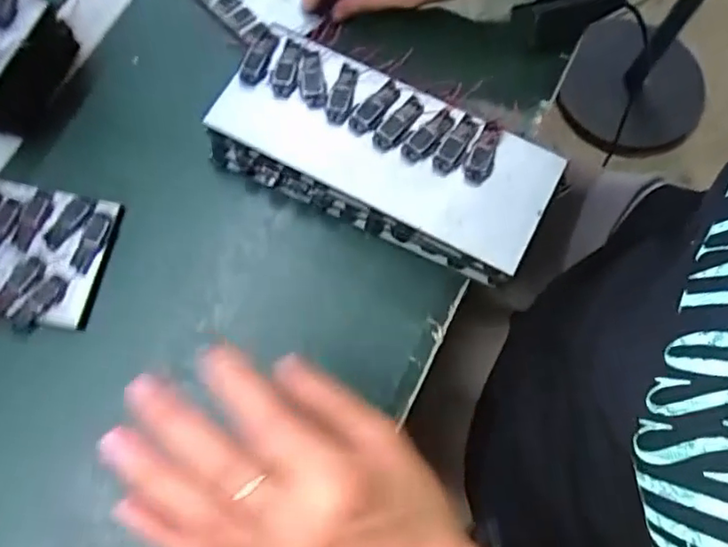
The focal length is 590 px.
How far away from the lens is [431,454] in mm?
456

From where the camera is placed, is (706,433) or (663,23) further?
(663,23)

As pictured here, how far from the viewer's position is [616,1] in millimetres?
397

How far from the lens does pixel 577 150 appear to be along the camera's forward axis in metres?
1.164

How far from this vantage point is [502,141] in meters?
0.345

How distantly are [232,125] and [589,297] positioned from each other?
0.917 ft

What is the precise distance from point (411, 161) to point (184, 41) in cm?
19.2

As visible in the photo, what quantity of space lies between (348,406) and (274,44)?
0.227m

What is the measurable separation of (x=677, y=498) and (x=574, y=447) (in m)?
0.170

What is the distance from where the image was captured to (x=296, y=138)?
0.352m

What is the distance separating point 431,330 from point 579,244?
204 mm

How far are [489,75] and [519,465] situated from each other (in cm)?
26.6

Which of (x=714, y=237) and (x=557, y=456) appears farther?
(x=557, y=456)

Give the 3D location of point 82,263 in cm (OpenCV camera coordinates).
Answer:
(-16.9, -0.6, 35.6)

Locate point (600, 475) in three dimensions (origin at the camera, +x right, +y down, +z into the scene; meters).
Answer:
(0.156, 0.133, 0.389)

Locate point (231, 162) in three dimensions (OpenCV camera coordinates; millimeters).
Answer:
(-84, -70, 372)

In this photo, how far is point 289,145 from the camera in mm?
349

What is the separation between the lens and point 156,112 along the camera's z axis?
1.386 feet

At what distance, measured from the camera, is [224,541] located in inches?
9.38

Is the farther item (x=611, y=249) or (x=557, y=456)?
(x=611, y=249)

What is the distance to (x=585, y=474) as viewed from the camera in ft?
1.289

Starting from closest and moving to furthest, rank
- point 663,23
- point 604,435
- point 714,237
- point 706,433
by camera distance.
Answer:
1. point 706,433
2. point 714,237
3. point 604,435
4. point 663,23

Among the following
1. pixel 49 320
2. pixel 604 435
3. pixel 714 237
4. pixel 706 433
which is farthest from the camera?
pixel 604 435
